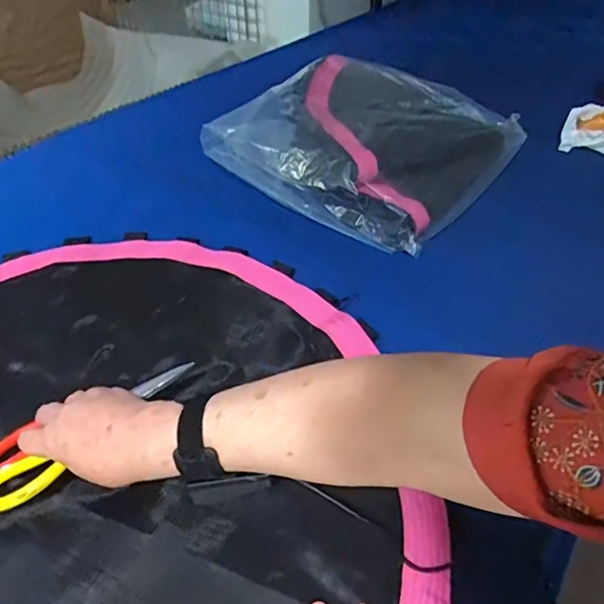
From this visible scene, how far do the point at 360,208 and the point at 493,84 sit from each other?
0.567 metres

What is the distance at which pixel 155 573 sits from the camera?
0.429m

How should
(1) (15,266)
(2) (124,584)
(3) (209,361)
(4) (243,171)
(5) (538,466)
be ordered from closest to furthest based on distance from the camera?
1. (5) (538,466)
2. (2) (124,584)
3. (3) (209,361)
4. (1) (15,266)
5. (4) (243,171)

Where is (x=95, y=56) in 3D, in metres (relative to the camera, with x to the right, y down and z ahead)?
(-0.910, -1.081, 2.312)

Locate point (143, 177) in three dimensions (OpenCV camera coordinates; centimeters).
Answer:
(-26.6, -20.8, 88.3)

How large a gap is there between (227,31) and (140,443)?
1986mm

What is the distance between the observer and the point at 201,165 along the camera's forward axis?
33.61 inches

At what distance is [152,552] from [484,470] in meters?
0.293

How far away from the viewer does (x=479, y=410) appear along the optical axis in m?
0.290

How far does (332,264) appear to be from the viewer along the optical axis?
79.6cm

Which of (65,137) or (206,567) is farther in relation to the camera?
(65,137)

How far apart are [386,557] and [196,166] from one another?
0.651m

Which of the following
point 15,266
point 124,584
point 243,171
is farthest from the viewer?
point 243,171

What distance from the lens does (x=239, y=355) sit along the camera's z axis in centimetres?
59.5

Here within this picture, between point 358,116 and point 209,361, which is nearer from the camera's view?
point 209,361

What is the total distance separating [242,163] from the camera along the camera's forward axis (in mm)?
817

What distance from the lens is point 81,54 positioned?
2306mm

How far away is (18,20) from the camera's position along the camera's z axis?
2211 mm

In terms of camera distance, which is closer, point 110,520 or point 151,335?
point 110,520

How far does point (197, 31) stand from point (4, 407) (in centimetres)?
197.3

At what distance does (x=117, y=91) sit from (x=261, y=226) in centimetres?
177.0

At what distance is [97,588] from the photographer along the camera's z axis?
422mm

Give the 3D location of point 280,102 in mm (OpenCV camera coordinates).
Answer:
(-33, -304, 803)
